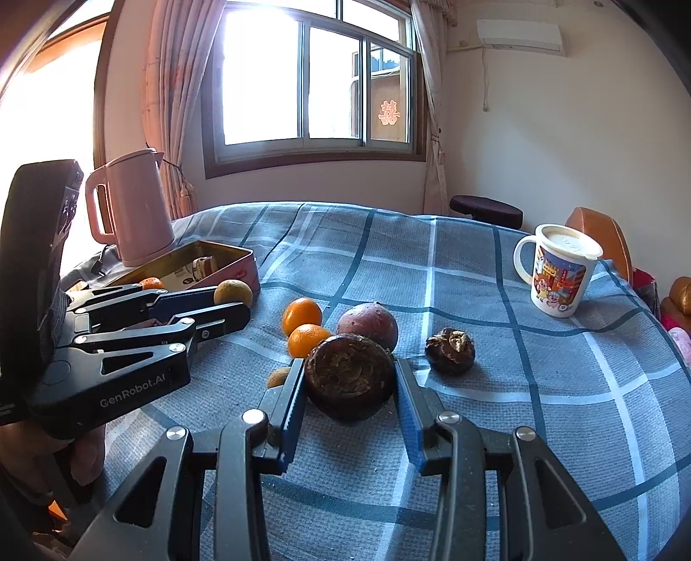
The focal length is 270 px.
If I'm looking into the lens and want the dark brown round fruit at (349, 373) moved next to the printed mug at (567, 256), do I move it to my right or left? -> left
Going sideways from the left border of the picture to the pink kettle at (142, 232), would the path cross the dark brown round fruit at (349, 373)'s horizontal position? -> no
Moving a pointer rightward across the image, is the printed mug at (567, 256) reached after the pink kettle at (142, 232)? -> yes
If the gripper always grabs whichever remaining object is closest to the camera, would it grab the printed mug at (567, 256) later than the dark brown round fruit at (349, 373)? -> yes
